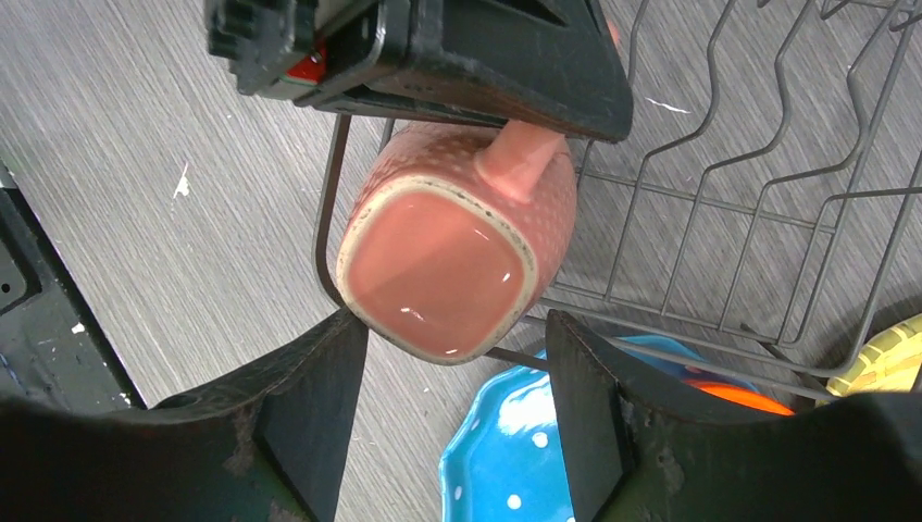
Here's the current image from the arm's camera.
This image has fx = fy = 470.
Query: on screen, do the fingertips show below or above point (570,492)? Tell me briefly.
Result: In the photo, the fingertips are above point (570,492).
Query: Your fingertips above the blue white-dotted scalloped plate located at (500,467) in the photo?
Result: Yes.
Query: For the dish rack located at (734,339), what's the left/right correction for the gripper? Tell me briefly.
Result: That's 15.7 centimetres right.
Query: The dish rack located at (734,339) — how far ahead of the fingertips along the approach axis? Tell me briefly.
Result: Around 5.4 centimetres to go.
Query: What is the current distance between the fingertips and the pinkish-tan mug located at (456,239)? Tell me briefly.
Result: About 4.4 centimetres from the pinkish-tan mug located at (456,239).
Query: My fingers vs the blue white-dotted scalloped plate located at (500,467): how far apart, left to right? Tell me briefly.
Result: 2.5 centimetres right, roughly.
